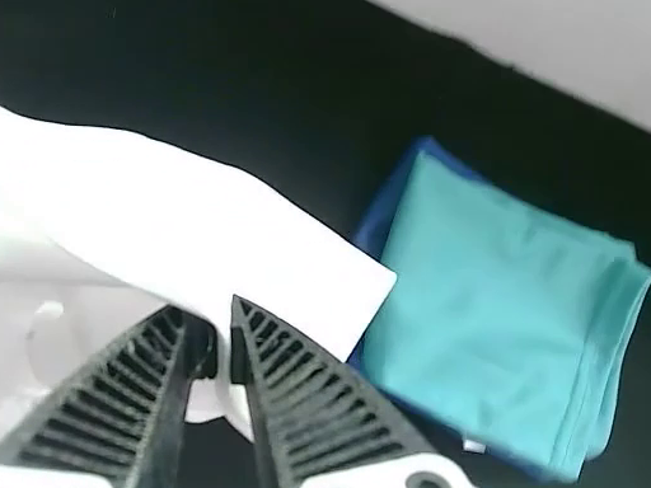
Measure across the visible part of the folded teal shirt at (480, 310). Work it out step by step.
Real size ~ 17.6 cm
Endpoints: (358, 246), (619, 383)
Size in the image = sqrt((619 - 358)**2 + (383 - 246)**2) = 295 px
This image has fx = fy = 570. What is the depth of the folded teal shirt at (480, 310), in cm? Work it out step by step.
Depth = focal length * real size / size in the image = 570 * 17.6 / 295 = 34.0 cm
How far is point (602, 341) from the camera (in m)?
0.353
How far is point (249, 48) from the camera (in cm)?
42.2
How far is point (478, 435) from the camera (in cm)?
33.0
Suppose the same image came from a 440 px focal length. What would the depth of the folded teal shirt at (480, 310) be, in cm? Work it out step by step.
Depth = focal length * real size / size in the image = 440 * 17.6 / 295 = 26.3 cm
